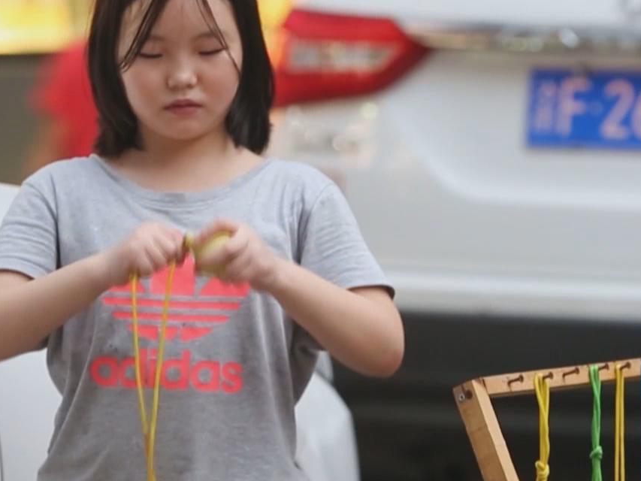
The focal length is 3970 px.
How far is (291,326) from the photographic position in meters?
4.42

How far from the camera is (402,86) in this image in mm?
8086

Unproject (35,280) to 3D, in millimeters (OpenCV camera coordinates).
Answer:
(-298, 42, 4160)

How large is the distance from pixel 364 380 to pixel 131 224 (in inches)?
148

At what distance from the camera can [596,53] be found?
25.5 ft

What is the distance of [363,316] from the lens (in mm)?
4250

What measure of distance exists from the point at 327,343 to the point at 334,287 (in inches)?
3.1

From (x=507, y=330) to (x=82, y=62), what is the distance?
489 cm

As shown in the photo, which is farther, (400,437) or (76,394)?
(400,437)

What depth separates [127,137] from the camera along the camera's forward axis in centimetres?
453

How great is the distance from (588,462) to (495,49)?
0.87 meters

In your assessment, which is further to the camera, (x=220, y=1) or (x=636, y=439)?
(x=636, y=439)

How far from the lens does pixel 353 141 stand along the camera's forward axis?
26.8 feet

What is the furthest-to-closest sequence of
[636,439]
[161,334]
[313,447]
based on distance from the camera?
1. [636,439]
2. [313,447]
3. [161,334]

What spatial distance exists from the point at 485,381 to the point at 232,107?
42cm

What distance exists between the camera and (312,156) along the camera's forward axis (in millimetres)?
8238

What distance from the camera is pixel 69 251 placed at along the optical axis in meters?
4.37

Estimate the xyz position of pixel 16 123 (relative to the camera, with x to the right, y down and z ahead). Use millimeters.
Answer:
(-1467, -563, 19180)

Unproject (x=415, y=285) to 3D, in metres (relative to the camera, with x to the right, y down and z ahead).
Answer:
(0.19, 0.09, 8.03)

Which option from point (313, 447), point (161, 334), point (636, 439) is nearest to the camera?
point (161, 334)

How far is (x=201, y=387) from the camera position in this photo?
14.0ft

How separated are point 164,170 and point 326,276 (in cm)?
24

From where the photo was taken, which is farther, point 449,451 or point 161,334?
point 449,451
